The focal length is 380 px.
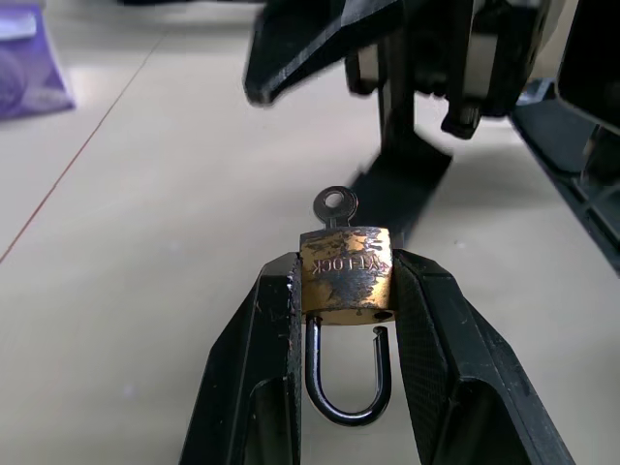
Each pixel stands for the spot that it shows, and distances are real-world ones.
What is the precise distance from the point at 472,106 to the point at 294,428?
0.110 meters

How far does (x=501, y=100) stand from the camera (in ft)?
0.388

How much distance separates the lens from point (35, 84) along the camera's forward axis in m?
0.321

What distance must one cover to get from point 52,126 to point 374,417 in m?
0.369

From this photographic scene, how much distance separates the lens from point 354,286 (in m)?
0.089

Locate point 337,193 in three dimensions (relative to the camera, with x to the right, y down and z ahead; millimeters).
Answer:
(8, -12, 113)

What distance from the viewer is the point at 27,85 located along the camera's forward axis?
0.318 meters

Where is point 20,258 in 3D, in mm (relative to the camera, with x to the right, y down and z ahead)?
(-175, 14, 227)

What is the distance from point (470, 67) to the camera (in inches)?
4.48

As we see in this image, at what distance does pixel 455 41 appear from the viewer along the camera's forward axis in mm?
110

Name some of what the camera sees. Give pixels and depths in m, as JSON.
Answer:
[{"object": "key", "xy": [334, 207], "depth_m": 0.111}]

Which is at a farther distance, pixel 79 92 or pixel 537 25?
pixel 79 92

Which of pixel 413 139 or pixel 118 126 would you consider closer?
pixel 413 139

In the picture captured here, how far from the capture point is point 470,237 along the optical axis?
25.4 centimetres

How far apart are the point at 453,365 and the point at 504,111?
95 mm

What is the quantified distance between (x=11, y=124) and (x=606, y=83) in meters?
0.415

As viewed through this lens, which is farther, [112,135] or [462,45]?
[112,135]

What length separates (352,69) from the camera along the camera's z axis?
0.138 meters
